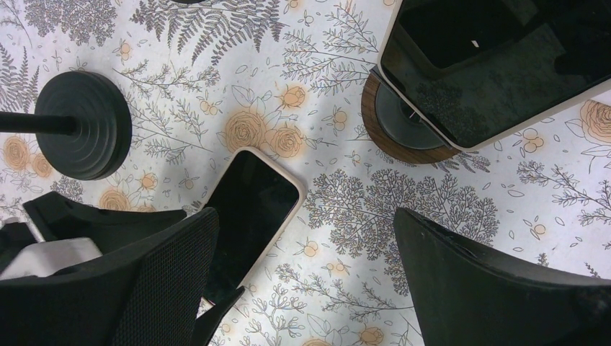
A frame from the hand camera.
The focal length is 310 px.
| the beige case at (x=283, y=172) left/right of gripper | Left |
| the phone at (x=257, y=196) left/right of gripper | Left |
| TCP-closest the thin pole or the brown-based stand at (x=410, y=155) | The brown-based stand |
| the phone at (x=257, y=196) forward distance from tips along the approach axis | 8.0 cm |
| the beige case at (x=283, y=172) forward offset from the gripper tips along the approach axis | 9.2 cm |
